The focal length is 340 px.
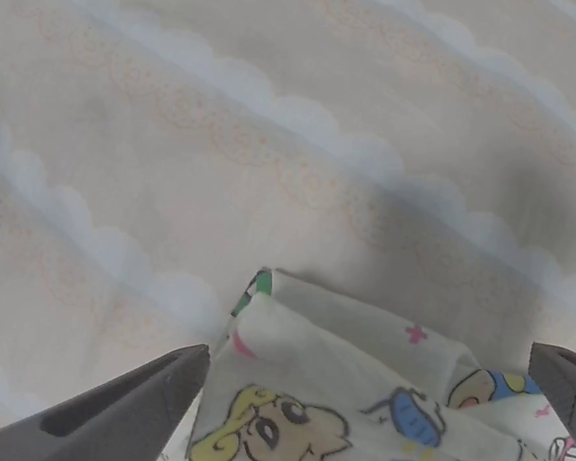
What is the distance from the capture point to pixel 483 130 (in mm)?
122

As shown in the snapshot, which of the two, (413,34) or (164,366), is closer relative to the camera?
(164,366)

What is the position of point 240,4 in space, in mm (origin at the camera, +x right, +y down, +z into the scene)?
(-24, -95, 128)

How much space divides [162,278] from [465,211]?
0.115m

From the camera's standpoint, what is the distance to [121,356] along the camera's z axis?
4.69 inches

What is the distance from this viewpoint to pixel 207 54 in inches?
4.97

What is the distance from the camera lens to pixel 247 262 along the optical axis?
120 millimetres

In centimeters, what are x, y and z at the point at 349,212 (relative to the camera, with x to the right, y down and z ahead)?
(2.2, -0.6, 12.0)

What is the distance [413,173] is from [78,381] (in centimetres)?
15.0

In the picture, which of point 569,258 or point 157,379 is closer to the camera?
point 157,379

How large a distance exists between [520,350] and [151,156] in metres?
0.165

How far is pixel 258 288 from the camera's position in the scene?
4.57 inches

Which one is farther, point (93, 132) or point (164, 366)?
point (93, 132)

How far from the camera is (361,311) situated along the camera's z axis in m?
0.113

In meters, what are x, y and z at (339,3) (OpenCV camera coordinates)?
(0.018, -0.098, 0.127)

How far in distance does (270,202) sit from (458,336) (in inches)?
3.41

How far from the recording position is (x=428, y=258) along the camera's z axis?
0.119m

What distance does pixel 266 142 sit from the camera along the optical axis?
0.123 metres

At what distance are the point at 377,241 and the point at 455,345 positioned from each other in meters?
0.049

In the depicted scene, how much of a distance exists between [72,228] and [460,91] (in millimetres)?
165

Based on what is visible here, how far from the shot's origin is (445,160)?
0.121 meters
